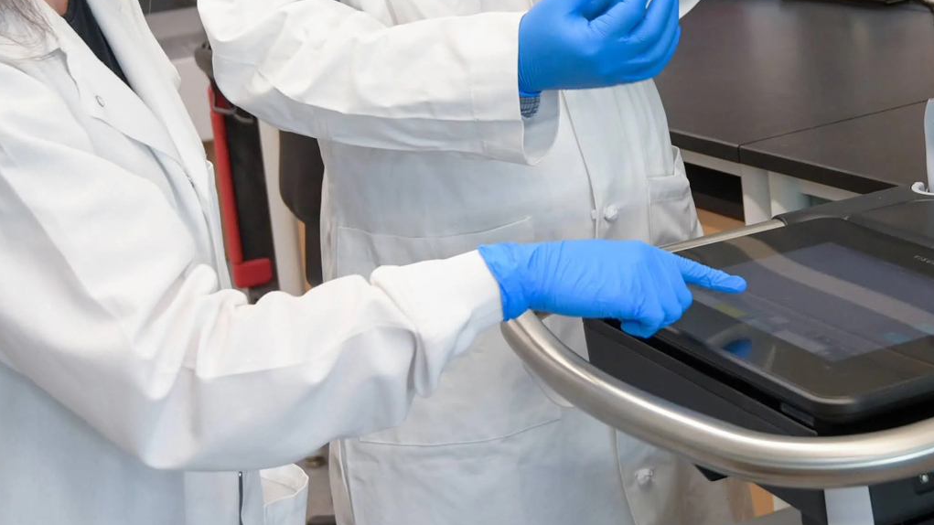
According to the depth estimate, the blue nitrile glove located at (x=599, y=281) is 2.0 metres from the camera.
